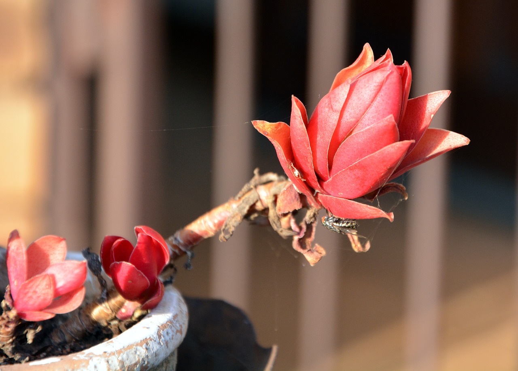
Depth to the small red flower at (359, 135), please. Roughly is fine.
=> 6 inches
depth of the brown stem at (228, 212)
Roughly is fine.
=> 7 inches
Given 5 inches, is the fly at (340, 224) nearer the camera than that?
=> No
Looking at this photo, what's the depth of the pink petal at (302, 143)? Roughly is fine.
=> 6 inches
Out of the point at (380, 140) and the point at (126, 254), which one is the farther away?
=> The point at (126, 254)
